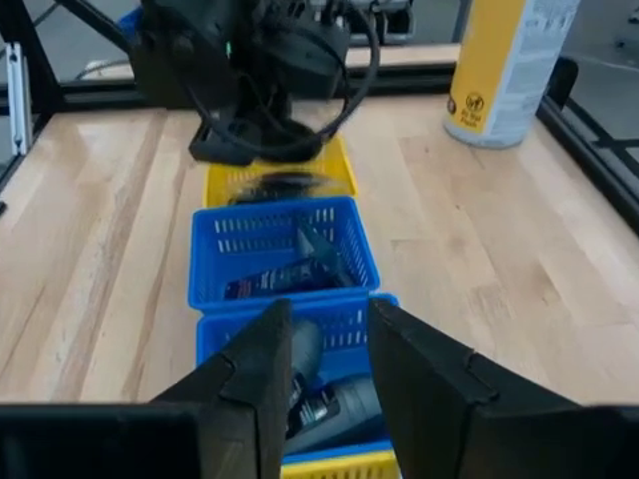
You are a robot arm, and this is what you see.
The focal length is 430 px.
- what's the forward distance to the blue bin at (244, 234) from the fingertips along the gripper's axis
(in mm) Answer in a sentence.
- Ignoring sideways offset, the blue bin at (244, 234) is ahead of the fingertips along the gripper's axis by 304 millimeters.
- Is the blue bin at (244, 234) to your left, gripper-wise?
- yes
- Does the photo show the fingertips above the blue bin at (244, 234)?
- No.
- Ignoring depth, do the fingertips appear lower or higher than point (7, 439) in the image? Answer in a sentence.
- In the image, the fingertips appear higher than point (7, 439).
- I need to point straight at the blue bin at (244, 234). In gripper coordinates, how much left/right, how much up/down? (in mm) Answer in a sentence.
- The in-plane displacement from the gripper axis to the blue bin at (244, 234) amounts to 52 millimeters to the left and 87 millimeters down.
